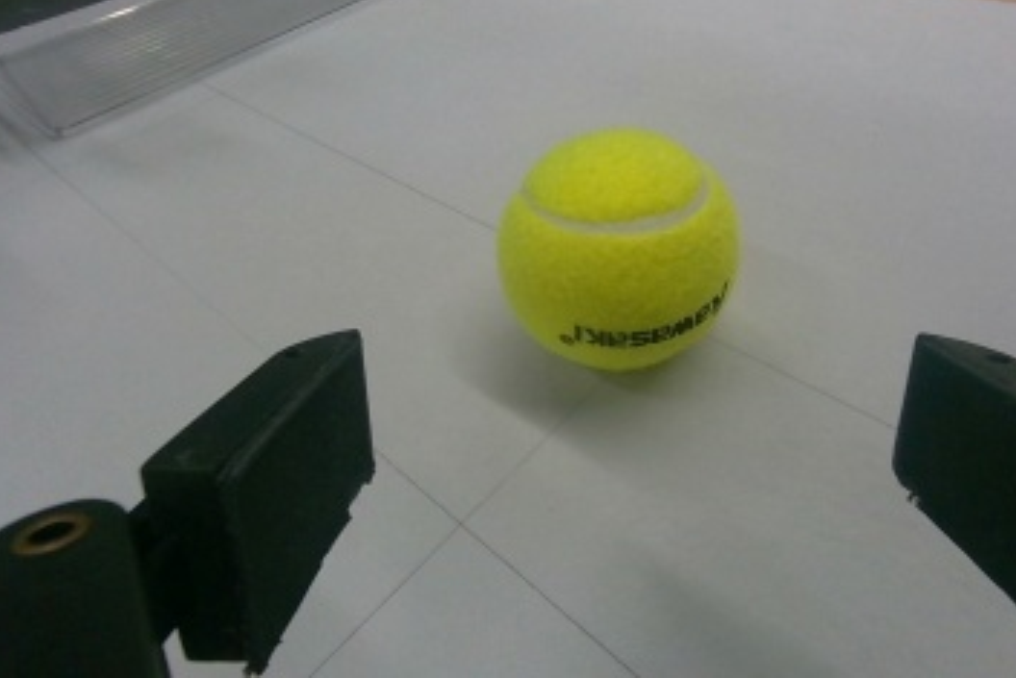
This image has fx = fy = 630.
Does the yellow felt tennis ball measure less than 4.6 cm from side to side? Reply YES or NO. Answer: NO
